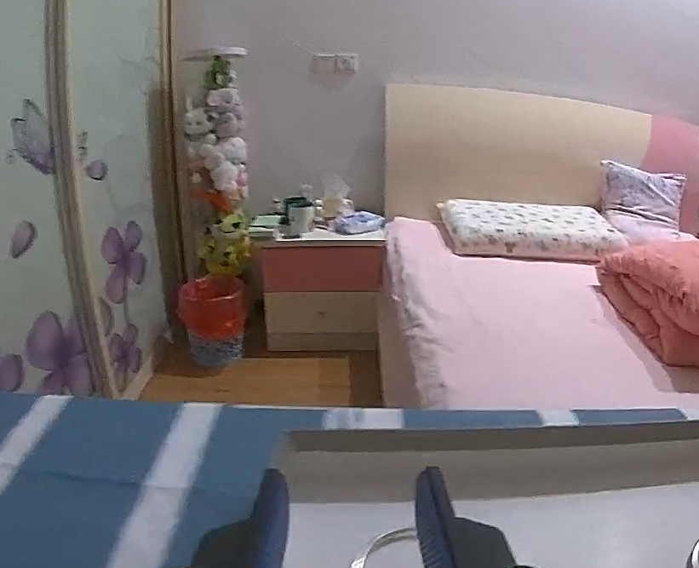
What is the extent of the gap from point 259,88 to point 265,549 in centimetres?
214.4

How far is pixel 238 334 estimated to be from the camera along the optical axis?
190.0 cm

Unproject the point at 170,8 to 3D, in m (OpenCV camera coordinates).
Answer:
(-0.733, -1.173, 1.884)

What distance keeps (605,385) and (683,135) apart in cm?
165.3

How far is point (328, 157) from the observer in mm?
2111

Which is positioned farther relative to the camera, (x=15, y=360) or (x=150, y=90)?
(x=150, y=90)

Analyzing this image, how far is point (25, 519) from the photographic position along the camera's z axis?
241 mm

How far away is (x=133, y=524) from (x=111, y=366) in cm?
143.7

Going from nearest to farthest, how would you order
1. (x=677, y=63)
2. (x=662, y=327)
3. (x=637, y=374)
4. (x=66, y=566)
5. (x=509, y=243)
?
(x=66, y=566) → (x=637, y=374) → (x=662, y=327) → (x=509, y=243) → (x=677, y=63)

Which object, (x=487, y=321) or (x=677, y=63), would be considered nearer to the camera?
(x=487, y=321)

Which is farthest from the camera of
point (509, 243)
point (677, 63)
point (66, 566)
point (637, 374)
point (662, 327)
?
point (677, 63)

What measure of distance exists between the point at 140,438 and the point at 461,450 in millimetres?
211

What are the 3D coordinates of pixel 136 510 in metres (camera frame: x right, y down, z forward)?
(-0.122, 0.125, 0.259)

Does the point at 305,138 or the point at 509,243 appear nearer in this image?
the point at 509,243

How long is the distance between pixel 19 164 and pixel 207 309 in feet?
2.982

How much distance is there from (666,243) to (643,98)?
1.124 metres

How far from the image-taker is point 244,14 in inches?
75.63

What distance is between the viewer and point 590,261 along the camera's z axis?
1690 mm

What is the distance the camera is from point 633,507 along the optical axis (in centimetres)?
25.5

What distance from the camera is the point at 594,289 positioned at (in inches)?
57.69

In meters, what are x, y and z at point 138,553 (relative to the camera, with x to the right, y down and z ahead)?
(-0.111, 0.136, 0.229)

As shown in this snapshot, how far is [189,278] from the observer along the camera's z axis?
7.288ft

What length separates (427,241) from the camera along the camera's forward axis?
6.025 feet
